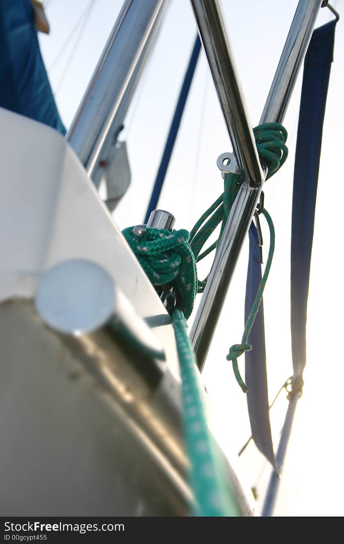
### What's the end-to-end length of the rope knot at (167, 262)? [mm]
around 100 millimeters

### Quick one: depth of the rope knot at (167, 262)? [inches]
around 24.6 inches

